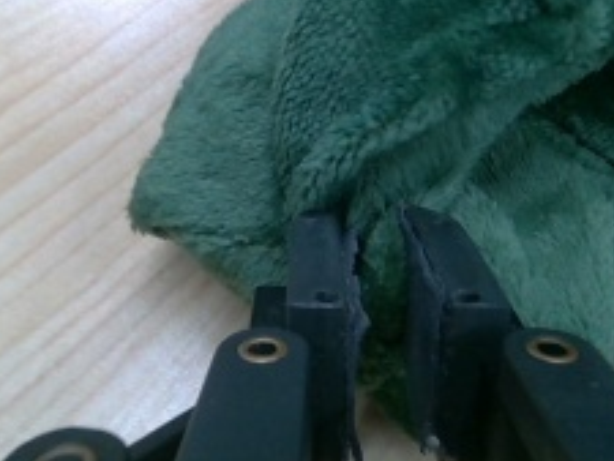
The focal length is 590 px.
(1) how far away is the spot at pixel (536, 1) from the camera in this shot
Answer in inches. Use a full sentence.
Solution: The distance from the camera to the spot at pixel (536, 1) is 3.6 inches.
(2) Distance of the spot at pixel (391, 197) relative to the spot at pixel (432, 328), in inches? Use a full sentence.
Solution: Going straight from the spot at pixel (432, 328) to the spot at pixel (391, 197) covers 1.0 inches.
(3) Depth check: which is nearer the camera, the spot at pixel (391, 197) or the spot at pixel (102, 317)? Use a full sentence.
Solution: Measured from the camera, the closer of the spot at pixel (391, 197) and the spot at pixel (102, 317) is the spot at pixel (391, 197).
(4) Find the depth of the spot at pixel (326, 295). Answer in inches. Use a full sentence.
Solution: From where the picture was taken, the spot at pixel (326, 295) is about 3.1 inches away.
(5) In this image, which is closer: the spot at pixel (85, 25) or the spot at pixel (432, 328)? Use a full sentence.
Solution: Between the spot at pixel (432, 328) and the spot at pixel (85, 25), the nearer to the camera turns out to be the spot at pixel (432, 328).
(6) Give the depth of the spot at pixel (53, 265) relative to the camera. Answer in inches. Use a full sentence.
Solution: The spot at pixel (53, 265) is at a depth of 5.4 inches.
